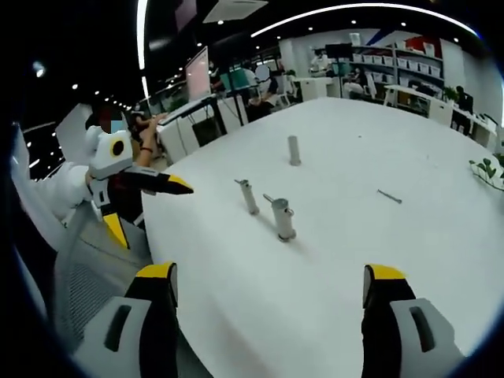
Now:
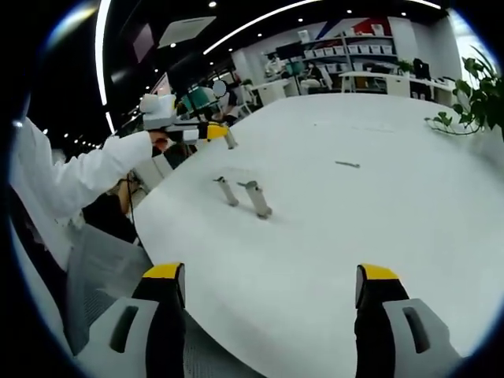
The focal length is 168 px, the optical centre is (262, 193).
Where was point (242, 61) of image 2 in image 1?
[289, 50]
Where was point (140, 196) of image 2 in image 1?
[161, 165]
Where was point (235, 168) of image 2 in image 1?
[264, 167]
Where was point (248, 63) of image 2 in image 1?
[294, 54]
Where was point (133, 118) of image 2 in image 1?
[169, 86]
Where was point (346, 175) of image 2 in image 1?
[384, 211]
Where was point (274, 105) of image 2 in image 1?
[316, 103]
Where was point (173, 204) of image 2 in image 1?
hidden
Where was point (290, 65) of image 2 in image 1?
[337, 65]
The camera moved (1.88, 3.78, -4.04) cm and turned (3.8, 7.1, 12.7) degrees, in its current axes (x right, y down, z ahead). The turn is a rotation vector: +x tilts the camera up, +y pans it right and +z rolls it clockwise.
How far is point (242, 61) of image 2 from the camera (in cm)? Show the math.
Same point in image 1: (289, 50)
Lens distortion: too large to triangulate
Estimated depth ≈ 459.3 cm
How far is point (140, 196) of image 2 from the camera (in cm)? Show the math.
Same point in image 1: (161, 165)
Lens distortion: too large to triangulate
Estimated depth ≈ 274.5 cm
